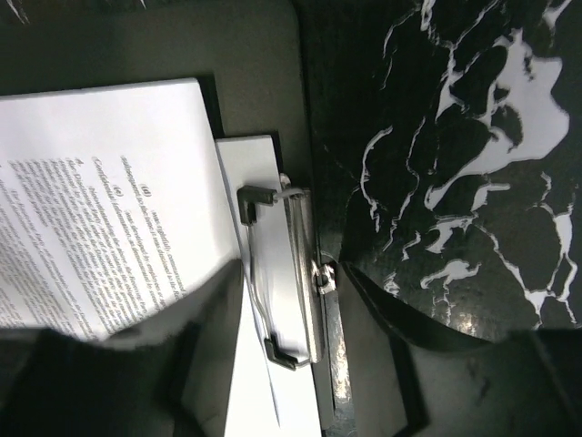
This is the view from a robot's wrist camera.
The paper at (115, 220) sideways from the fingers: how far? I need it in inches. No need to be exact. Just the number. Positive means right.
-3
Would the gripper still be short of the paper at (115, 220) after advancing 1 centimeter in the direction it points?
yes
